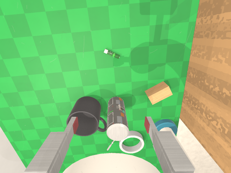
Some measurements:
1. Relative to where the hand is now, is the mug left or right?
left
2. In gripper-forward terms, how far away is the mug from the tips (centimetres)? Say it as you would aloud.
twenty-one centimetres
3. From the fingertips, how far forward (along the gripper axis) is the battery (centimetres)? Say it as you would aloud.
twenty centimetres
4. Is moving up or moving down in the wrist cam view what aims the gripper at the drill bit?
down
